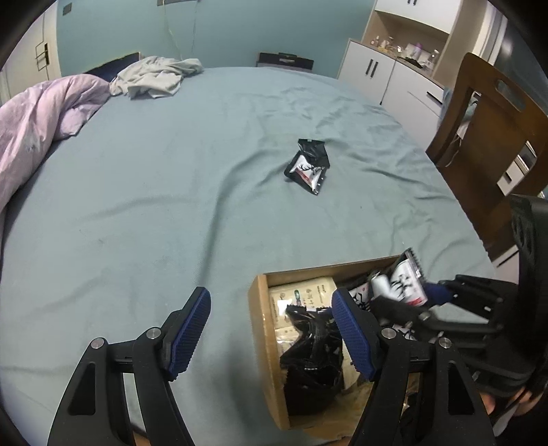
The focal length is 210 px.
Straight-line distance, the cardboard box located at x=262, y=329 to the black packet located at x=312, y=347?
[A] 1.2 cm
[B] 4.0 cm
[C] 2.2 cm
[D] 7.3 cm
B

I want to know how far the black packet located at x=312, y=347 is from the camera.
[A] 112.6 cm
[B] 28.2 cm
[C] 56.4 cm
[D] 14.1 cm
D

What's the camera depth reading for point x=447, y=253?
[A] 31.6 cm
[B] 19.4 cm
A

Can you tell me whether the white-and-black snack packet located at x=406, y=281 or point x=404, y=124 is closer to the camera?
[A] the white-and-black snack packet located at x=406, y=281
[B] point x=404, y=124
A

If I'm looking through this camera, how far away is the cardboard box located at x=262, y=329?
[A] 14.8 cm
[B] 30.3 cm
A

